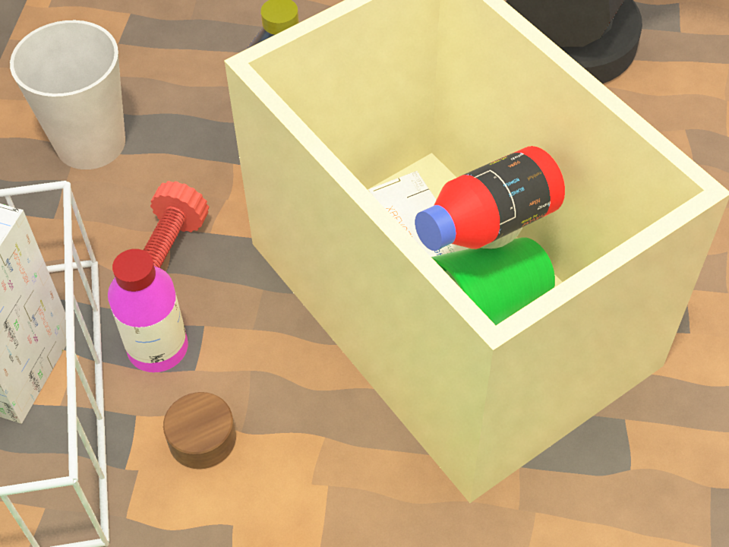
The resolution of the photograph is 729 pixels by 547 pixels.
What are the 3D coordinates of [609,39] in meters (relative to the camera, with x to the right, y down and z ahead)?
(0.233, -0.223, 1.092)

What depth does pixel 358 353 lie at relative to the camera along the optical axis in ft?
2.971

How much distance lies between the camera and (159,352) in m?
0.906

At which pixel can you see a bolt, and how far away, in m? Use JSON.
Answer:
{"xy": [174, 216], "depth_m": 0.979}

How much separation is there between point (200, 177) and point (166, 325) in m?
0.205

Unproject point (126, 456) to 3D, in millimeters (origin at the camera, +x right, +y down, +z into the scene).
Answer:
(-183, 141, 885)

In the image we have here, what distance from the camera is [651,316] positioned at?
0.820 metres

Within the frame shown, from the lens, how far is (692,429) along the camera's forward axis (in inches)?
35.15

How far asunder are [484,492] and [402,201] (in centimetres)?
25.8

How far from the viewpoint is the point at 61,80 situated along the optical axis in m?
1.045

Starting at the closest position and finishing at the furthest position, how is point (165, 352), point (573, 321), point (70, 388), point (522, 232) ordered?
point (573, 321) → point (70, 388) → point (165, 352) → point (522, 232)

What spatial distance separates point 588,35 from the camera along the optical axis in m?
1.045

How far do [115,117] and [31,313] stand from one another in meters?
0.226

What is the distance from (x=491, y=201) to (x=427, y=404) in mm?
152

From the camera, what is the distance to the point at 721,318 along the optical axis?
951 mm

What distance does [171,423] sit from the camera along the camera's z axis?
0.870m

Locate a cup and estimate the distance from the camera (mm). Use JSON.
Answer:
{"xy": [68, 67], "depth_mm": 1040}

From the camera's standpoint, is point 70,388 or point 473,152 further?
point 473,152

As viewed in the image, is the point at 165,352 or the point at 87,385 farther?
the point at 165,352
